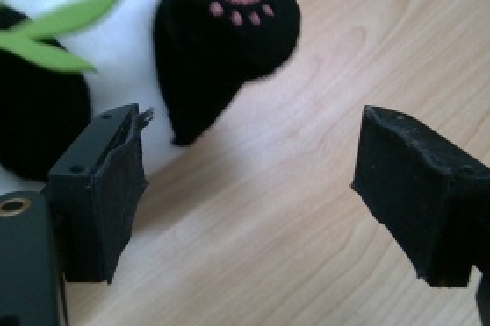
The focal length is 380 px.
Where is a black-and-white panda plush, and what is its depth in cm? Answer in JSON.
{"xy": [195, 35], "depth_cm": 13.8}
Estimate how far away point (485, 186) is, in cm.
6.8
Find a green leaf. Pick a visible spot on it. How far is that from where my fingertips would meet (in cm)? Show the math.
Where the fingertips would meet: at (247, 148), depth ≈ 11.2 cm
Green leaf: at (65, 20), depth ≈ 11.2 cm
Ahead = object depth − fingertip depth = 11.2 − 11.2 = 0.0 cm
Right of the fingertips ≈ -5.3 cm
Down from the fingertips ≈ -3.8 cm
Distance = √(ahead² + right² + down²) = √(0.0² + (-5.3)² + (-3.8)²) = 6.5 cm
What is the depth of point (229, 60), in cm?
13.9
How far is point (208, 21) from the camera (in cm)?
13.4
